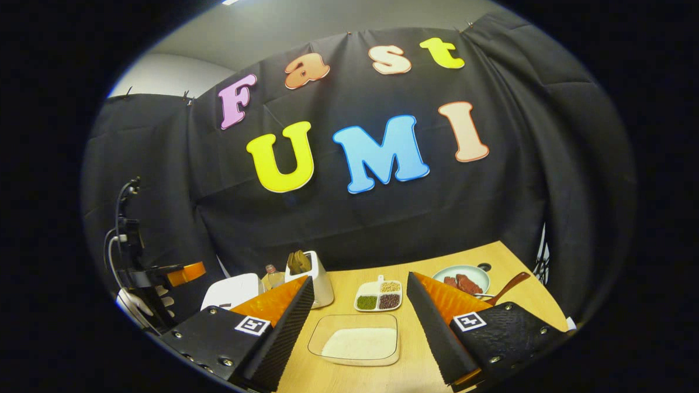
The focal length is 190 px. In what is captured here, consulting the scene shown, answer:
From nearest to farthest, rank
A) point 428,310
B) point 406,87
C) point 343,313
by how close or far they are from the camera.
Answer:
point 428,310
point 343,313
point 406,87

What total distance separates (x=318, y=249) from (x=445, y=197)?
24.87 inches

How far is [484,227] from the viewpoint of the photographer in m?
0.730

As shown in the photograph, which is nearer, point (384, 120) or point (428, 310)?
point (428, 310)

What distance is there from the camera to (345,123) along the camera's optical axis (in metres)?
0.743

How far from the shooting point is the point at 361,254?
2.718 ft

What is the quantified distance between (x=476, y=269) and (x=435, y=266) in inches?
6.96

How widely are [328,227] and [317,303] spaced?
38.4 centimetres

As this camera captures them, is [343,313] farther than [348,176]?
No

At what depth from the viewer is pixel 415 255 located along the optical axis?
0.799 meters

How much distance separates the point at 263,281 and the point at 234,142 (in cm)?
80.1

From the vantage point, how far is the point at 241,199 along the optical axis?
2.825 ft

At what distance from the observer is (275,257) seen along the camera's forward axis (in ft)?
2.919

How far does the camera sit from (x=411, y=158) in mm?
739

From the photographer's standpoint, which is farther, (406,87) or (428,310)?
(406,87)

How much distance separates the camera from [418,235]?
0.783 meters

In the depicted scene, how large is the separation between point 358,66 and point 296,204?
79.0cm

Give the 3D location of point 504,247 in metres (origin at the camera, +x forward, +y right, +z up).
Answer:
(0.557, 0.629, -0.237)

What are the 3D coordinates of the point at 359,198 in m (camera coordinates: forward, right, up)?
(0.789, 0.040, -0.010)

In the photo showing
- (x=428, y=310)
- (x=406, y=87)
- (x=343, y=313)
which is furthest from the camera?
(x=406, y=87)

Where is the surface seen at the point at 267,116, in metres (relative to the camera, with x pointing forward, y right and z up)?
(0.782, -0.397, 0.435)

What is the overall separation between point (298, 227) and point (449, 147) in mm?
781

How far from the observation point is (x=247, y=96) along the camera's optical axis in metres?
0.782
